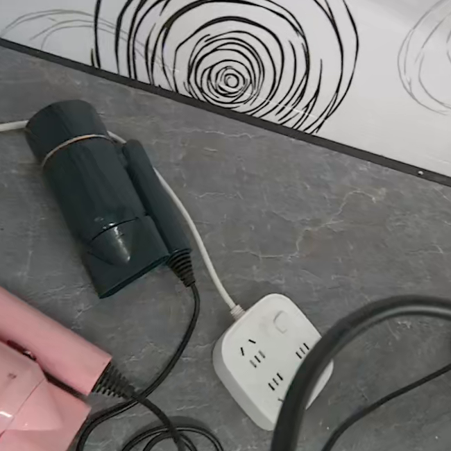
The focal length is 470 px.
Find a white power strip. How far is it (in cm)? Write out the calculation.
Pixel: (263, 349)
Endpoints: (236, 401), (288, 299)
Size in pixels = √((288 - 236)² + (401 - 299)²) = 114 px
True size ≈ 10.3 cm
Depth = focal length × true size / size in pixels = 470 × 10.3 / 114 = 42.5 cm
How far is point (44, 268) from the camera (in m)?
0.41
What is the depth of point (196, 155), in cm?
53.5
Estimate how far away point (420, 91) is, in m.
0.63
